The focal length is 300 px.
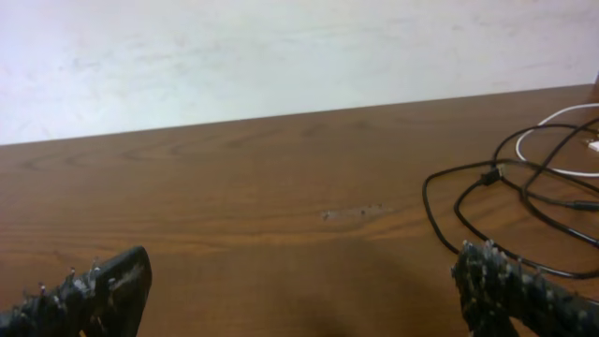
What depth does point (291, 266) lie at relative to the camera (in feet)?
0.975

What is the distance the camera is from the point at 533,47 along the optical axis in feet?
1.757

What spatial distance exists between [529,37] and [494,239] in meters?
0.433

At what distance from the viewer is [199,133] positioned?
1.918 feet

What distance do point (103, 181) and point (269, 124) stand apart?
0.291 meters

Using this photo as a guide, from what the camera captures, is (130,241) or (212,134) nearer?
(130,241)

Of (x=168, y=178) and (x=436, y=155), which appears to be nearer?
(x=436, y=155)

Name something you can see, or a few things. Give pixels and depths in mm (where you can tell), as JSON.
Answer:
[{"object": "pale wall", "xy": [280, 47], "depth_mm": 541}, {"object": "white cable", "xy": [548, 118]}, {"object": "black cable", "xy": [487, 179]}]

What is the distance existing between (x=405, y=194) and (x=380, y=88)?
0.925 feet

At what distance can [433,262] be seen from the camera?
281 mm

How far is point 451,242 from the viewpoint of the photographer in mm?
297

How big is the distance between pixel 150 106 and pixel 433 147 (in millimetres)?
527

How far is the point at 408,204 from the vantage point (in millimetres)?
350

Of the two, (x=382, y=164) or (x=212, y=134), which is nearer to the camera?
(x=382, y=164)

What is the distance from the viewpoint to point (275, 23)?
52.0cm

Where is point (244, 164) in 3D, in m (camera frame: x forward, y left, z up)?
(0.468, 0.080, 0.004)

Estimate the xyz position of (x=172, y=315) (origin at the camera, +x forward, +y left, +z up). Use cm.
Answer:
(26.7, 11.0, -13.2)

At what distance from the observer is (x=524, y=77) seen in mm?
564
